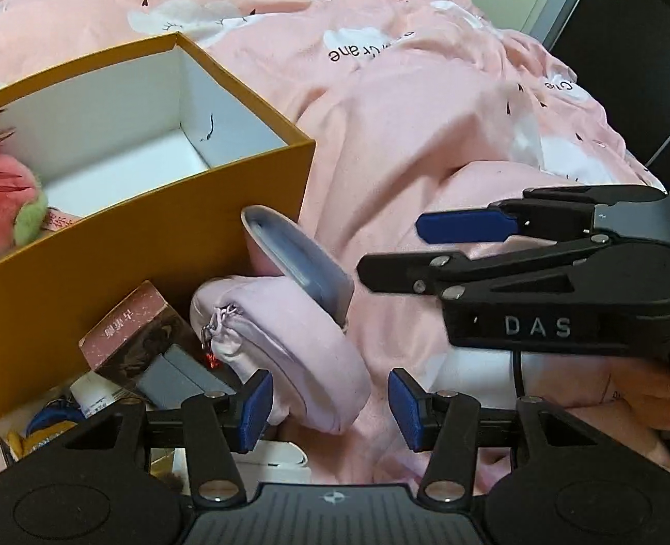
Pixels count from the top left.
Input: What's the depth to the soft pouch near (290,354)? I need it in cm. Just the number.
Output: 14.5
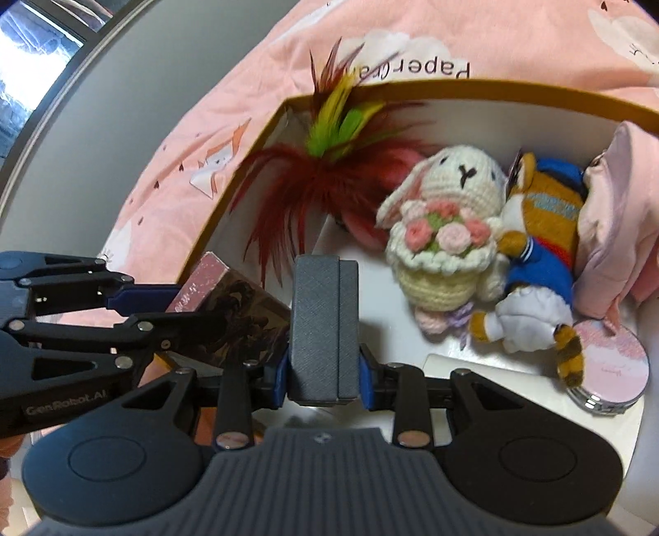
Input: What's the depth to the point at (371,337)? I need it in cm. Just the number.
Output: 22.8
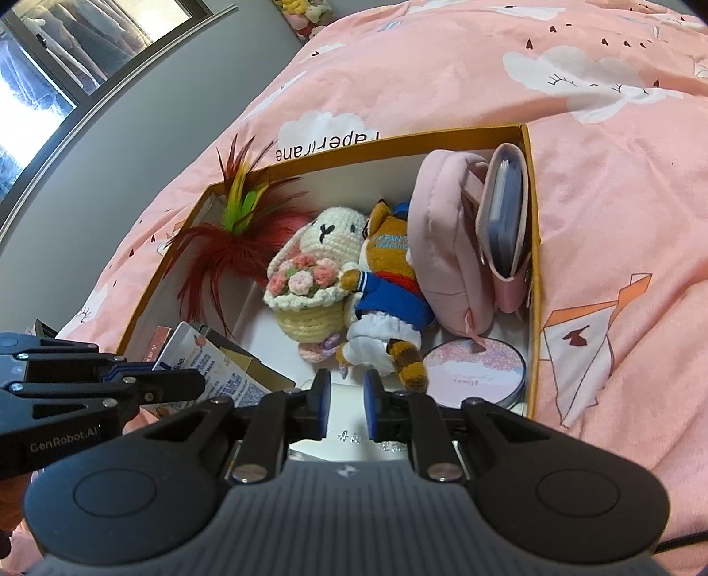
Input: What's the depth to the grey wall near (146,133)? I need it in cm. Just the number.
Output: 108.8
